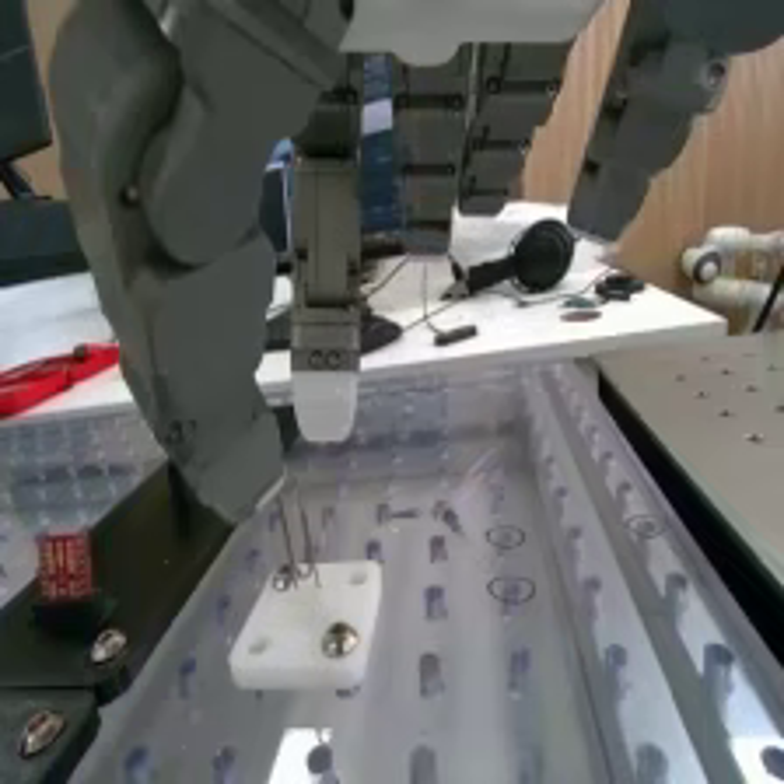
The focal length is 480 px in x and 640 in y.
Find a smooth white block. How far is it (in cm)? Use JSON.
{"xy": [302, 635], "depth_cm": 13.9}
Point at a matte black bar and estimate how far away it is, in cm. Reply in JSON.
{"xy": [131, 568], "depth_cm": 18.2}
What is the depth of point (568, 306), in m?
0.75
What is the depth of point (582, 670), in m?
0.12
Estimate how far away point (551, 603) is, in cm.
14.4
